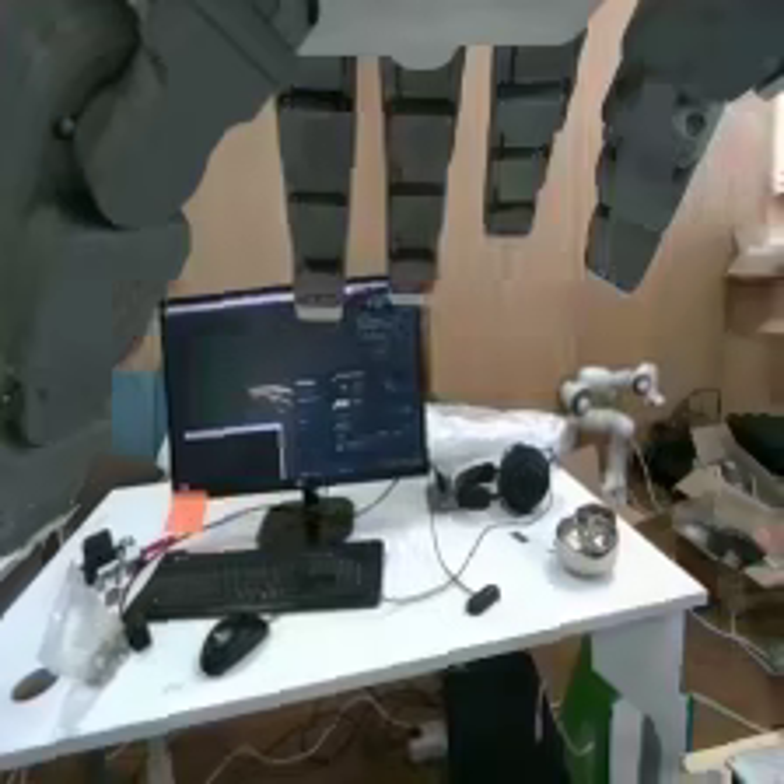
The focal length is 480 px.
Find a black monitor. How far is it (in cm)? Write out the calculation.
Position in the image: (264, 397)
Opposite edges: (168, 421), (423, 404)
Size in the image = sqrt((423 - 168)^2 + (421 - 404)^2) = 256 px
Physical size ≈ 53.1 cm
Distance from the camera = focal length * physical size / size in the image = 480 * 53.1 / 256 = 99.6 cm
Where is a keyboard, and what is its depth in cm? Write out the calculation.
Position in the image: (348, 575)
Opposite edges: (140, 589), (381, 574)
Size in the image = sqrt((381 - 140)^2 + (589 - 574)^2) = 241 px
Physical size ≈ 44.0 cm
Distance from the camera = focal length * physical size / size in the image = 480 * 44.0 / 241 = 87.6 cm
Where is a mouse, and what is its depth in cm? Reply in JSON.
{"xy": [232, 638], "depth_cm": 71.6}
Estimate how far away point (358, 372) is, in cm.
100.6
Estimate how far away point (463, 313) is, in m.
2.62
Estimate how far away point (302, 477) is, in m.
1.01
